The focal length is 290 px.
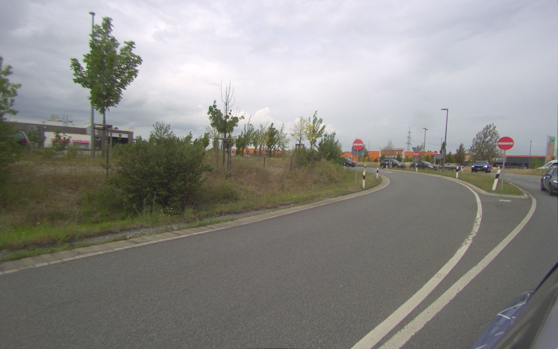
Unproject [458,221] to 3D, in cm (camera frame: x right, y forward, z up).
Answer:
(493, 778, -131)

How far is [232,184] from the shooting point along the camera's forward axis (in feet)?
47.0

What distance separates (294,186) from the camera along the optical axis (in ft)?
58.5

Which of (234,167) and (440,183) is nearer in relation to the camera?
(234,167)

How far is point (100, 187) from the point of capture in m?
9.98

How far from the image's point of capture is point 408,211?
9503mm

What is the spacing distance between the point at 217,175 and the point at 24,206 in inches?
316

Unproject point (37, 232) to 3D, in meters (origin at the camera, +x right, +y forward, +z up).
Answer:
(-5.00, 6.08, -1.25)

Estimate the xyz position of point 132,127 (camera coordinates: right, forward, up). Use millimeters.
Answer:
(-26476, 53594, 7758)

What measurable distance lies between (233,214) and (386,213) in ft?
15.9

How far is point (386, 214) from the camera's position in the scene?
913 cm

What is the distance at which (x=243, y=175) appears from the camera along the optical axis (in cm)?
1610

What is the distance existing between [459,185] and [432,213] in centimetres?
1103

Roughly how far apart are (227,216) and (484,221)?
734 centimetres

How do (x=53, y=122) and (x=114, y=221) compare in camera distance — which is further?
(x=53, y=122)

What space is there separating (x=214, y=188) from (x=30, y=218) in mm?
6747

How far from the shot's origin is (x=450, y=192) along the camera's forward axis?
49.0 ft

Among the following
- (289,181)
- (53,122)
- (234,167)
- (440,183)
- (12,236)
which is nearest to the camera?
(12,236)

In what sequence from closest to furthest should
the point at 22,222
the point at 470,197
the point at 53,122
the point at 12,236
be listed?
the point at 12,236, the point at 22,222, the point at 470,197, the point at 53,122

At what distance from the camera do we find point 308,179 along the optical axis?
19.8 meters

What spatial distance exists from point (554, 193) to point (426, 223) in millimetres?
12352

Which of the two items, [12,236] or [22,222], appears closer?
[12,236]

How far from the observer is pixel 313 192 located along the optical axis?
16259 millimetres
